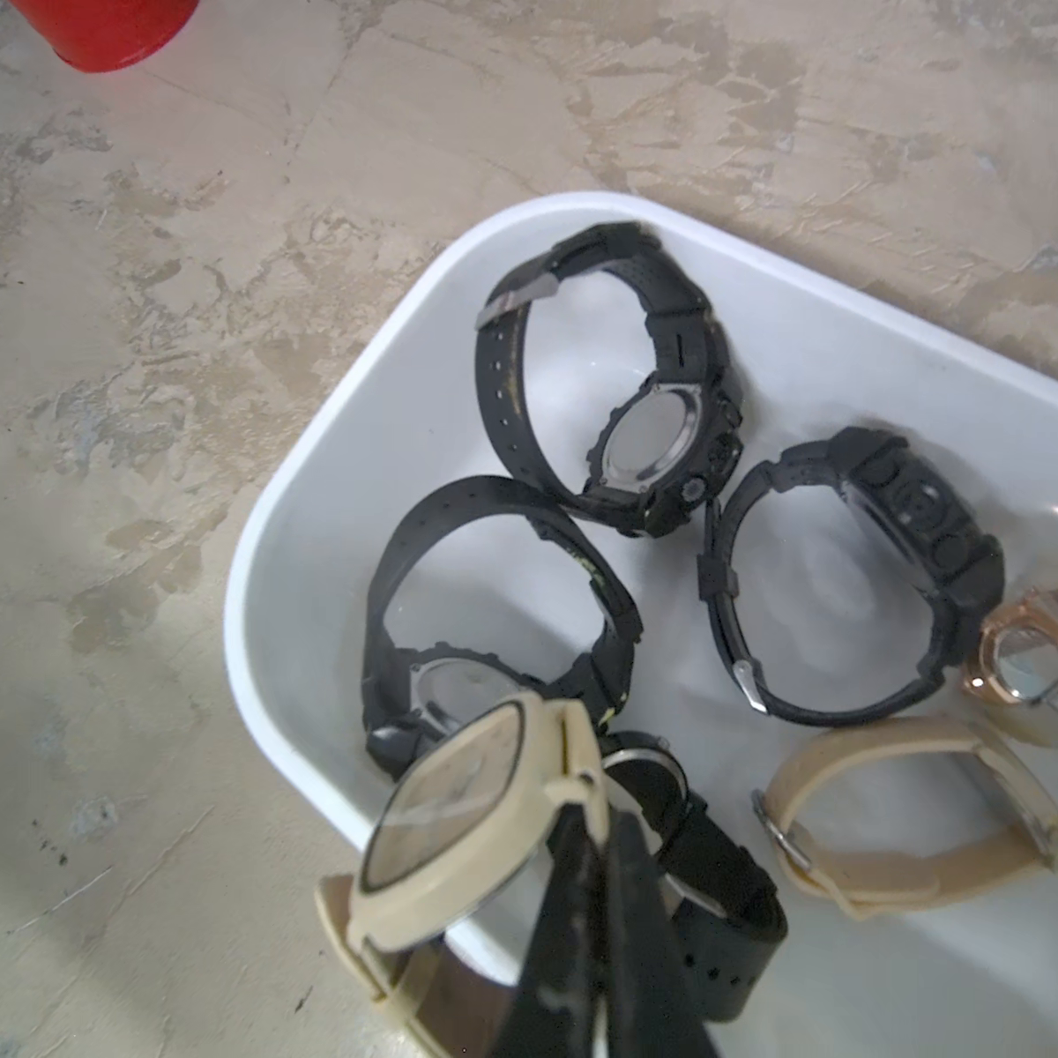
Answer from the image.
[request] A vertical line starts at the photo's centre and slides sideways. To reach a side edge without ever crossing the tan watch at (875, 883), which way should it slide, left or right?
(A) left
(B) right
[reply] A
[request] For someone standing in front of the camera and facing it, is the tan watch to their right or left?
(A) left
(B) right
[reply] A
